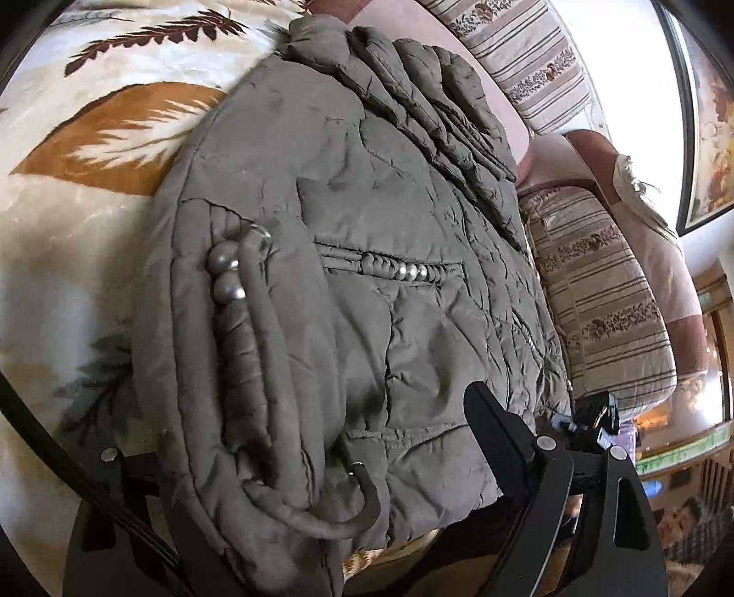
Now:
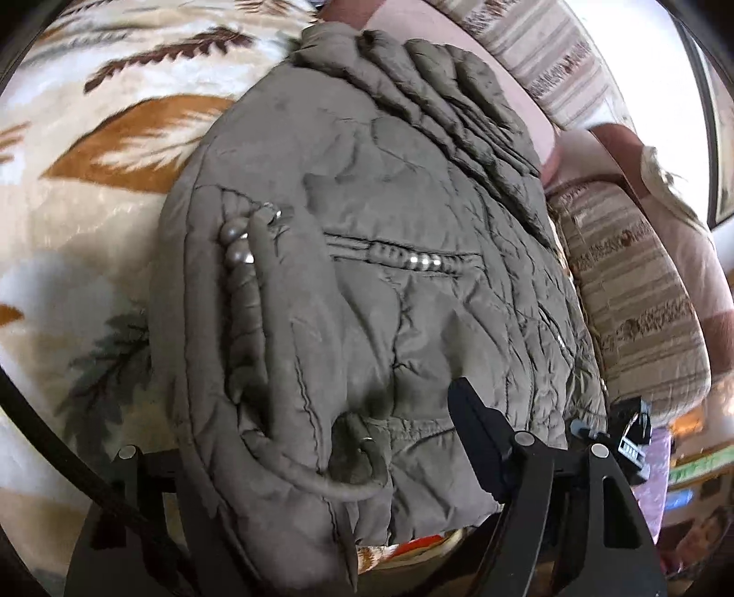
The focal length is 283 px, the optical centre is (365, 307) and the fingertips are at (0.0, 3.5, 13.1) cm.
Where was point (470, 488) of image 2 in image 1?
[461, 489]
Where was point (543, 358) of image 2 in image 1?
[517, 361]
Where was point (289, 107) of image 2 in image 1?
[280, 105]
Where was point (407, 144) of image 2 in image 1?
[393, 148]
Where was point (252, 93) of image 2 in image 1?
[242, 89]
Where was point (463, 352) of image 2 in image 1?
[449, 362]
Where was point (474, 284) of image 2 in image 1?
[455, 293]
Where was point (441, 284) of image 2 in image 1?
[426, 294]
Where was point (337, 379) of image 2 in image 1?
[334, 407]
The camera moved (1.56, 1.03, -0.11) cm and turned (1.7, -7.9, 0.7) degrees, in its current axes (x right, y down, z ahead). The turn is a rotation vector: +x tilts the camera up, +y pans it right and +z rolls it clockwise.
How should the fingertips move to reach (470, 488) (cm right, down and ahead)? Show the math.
Match in image 1: (461, 489)
Lens distortion: noticeable, but triangulation still works here
Without the rotation = (461, 489) rotated by (-1.7, 7.9, -0.7) degrees = (512, 511)
Disparity in x = 512 - 470 = 42 px
Pixels from centre = 512 - 365 = 147 px
Depth = (focal length * move right - pixels from centre * move ahead) / disparity = (283 * 1.56 - 147 * (-0.11)) / 42 = (441.48 - (-16.17)) / 42 = 457.65 / 42 = 10.9 cm
Right of the camera ~ 5.1 cm
Down from the camera ~ 8.7 cm
From the fingertips = (right, down, depth) - fingertips = (5.1, 8.7, 10.9) - (0.0, 3.5, 13.1) = (5.1, 5.2, -2.2) cm
Between the fingers? no
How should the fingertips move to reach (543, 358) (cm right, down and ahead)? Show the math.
Match in image 1: (517, 361)
Lens distortion: too large to triangulate
Depth by eye ~ 22.0 cm
Right of the camera ~ 16.4 cm
Down from the camera ~ 4.7 cm
From the fingertips = (right, down, depth) - fingertips = (16.4, 4.7, 22.0) - (0.0, 3.5, 13.1) = (16.4, 1.2, 8.9) cm
Between the fingers? no
